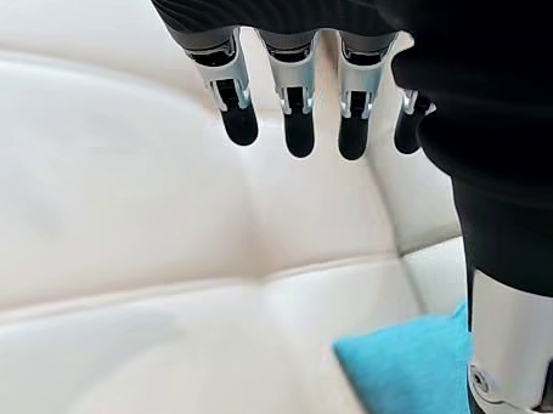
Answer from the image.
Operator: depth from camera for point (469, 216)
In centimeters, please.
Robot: 6.9
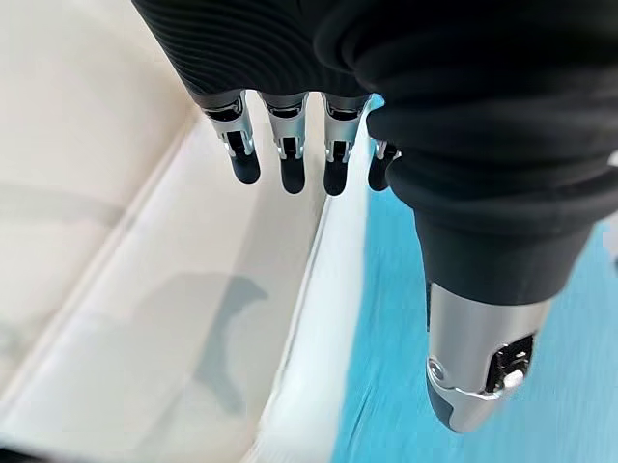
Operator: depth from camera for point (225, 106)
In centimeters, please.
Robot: 12.7
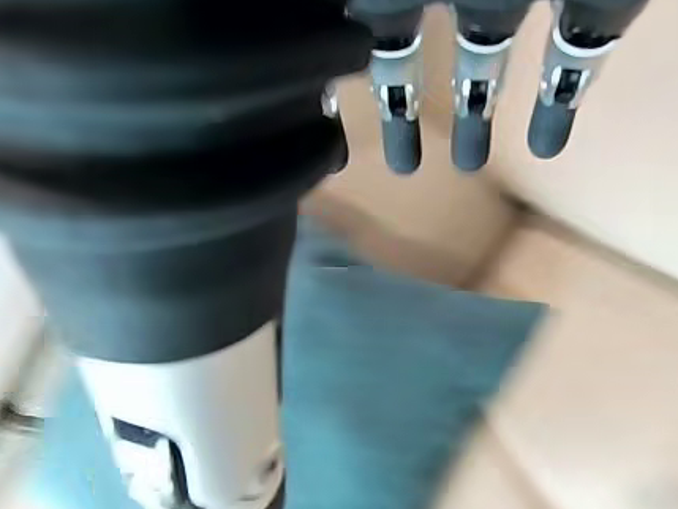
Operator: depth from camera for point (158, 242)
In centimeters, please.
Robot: 5.9
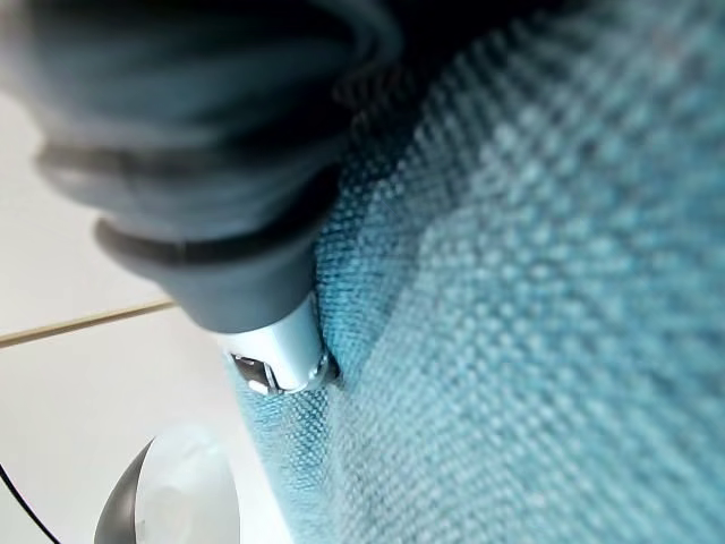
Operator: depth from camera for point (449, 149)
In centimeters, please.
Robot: 5.5
